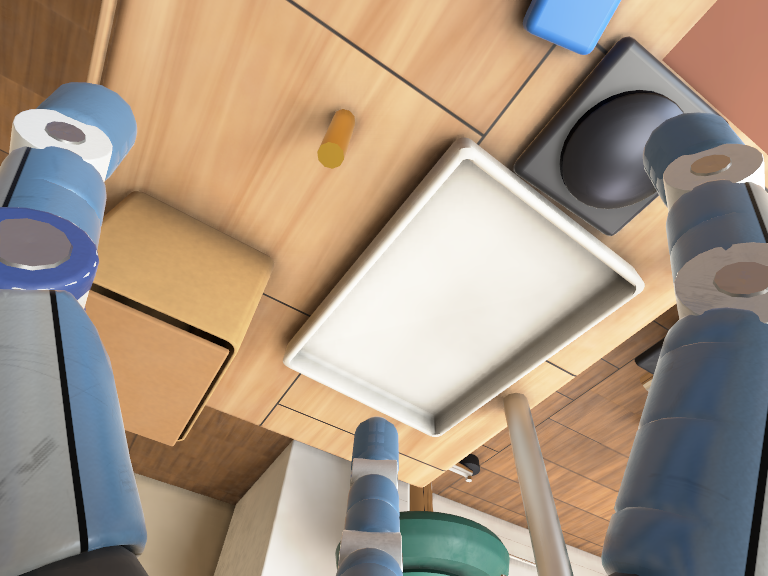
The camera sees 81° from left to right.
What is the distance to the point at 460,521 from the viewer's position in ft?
4.24

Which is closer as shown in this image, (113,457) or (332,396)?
(113,457)

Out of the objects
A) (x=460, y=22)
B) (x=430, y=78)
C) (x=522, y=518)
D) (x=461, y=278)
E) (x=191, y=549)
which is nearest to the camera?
(x=460, y=22)

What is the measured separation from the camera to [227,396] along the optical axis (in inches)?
22.35

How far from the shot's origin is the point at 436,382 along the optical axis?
524mm

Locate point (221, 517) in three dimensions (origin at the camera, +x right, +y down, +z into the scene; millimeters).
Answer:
(-844, 1193, 2315)

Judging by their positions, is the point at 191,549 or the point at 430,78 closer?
the point at 430,78

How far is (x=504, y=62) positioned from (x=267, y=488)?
2062mm

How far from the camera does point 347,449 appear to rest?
62.7cm

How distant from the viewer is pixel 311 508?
5.960 ft

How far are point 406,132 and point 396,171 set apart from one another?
0.03m

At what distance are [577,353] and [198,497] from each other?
240.1cm

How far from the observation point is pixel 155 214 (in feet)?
1.26

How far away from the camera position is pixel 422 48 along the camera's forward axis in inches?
12.55

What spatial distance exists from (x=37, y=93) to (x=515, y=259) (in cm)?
131.9

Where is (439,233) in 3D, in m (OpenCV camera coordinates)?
(0.050, -0.049, 0.403)

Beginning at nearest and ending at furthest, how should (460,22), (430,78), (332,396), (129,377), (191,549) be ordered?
(460,22)
(430,78)
(129,377)
(332,396)
(191,549)

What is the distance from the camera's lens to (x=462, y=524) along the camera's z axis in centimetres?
128.2

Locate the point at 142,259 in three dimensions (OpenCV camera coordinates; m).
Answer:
(-0.186, -0.022, 0.343)

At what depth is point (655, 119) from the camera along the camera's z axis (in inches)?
12.24

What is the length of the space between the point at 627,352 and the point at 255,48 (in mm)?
1631

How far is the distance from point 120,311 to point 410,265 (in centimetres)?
24.2

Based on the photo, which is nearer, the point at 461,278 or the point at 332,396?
the point at 461,278
